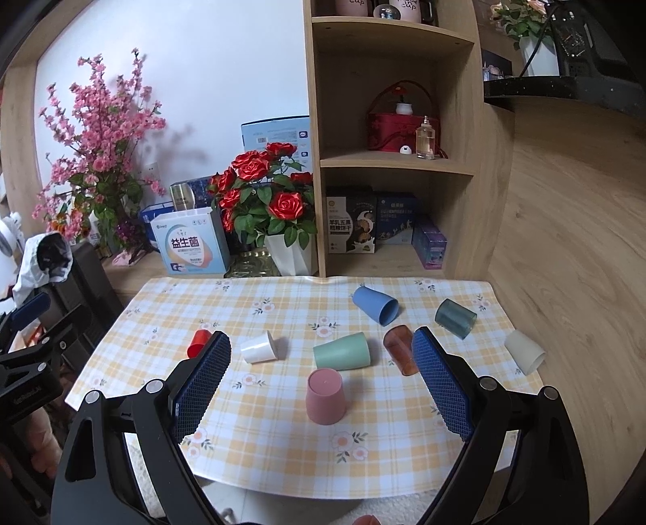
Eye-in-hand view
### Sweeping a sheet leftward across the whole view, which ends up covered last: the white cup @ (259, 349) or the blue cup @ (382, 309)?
The white cup.

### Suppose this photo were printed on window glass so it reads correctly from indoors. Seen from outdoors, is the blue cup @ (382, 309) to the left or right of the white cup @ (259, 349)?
Left.

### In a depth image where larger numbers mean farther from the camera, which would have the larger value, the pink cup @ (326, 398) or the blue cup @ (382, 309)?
The blue cup.

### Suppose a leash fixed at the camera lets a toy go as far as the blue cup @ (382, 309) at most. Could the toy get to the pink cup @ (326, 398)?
Yes.

